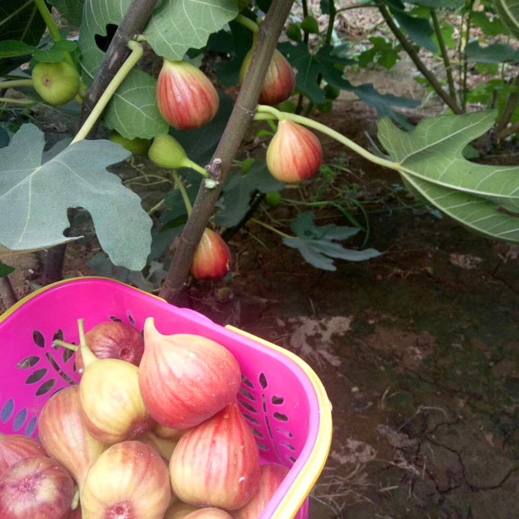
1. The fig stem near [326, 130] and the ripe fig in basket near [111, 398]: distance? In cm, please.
The distance from the fig stem near [326, 130] to the ripe fig in basket near [111, 398] is 22.6 centimeters.
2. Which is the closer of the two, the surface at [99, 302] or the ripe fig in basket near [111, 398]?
Of the two, the surface at [99, 302] and the ripe fig in basket near [111, 398], the one nearest the camera is the ripe fig in basket near [111, 398].
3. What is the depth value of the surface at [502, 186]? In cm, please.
From the lens, the surface at [502, 186] is about 52.4 centimeters away.
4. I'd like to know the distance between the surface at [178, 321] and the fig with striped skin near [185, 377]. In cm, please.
As the crow flies, the surface at [178, 321] to the fig with striped skin near [185, 377] is 6.9 centimeters.
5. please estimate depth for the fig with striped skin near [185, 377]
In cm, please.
The fig with striped skin near [185, 377] has a depth from the camera of 47.1 centimeters.
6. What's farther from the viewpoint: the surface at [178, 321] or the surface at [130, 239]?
Given the surface at [178, 321] and the surface at [130, 239], the farther one from the lens is the surface at [178, 321].
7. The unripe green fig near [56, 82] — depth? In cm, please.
The depth of the unripe green fig near [56, 82] is 51.9 centimeters.
